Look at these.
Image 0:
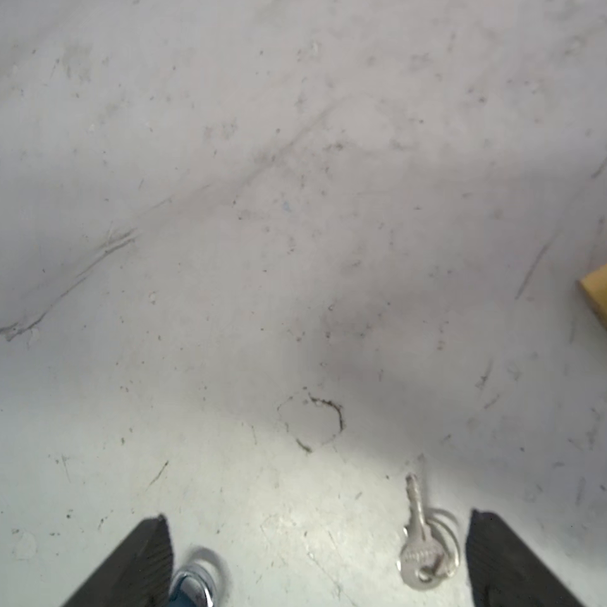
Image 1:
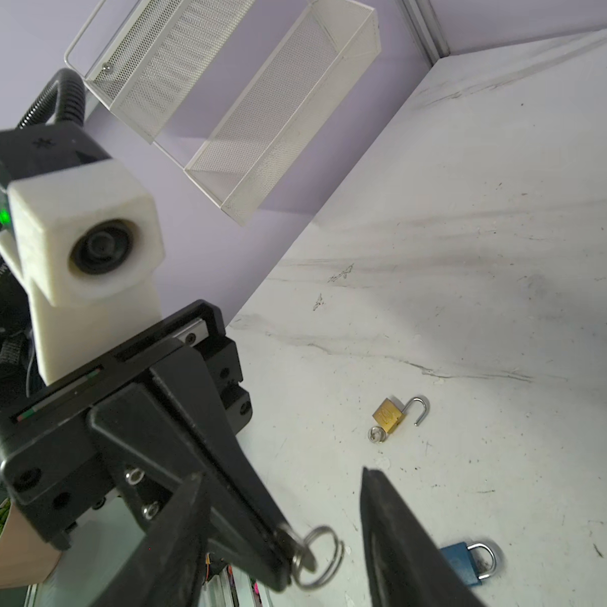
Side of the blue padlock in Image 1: right.
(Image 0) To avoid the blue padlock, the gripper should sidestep right.
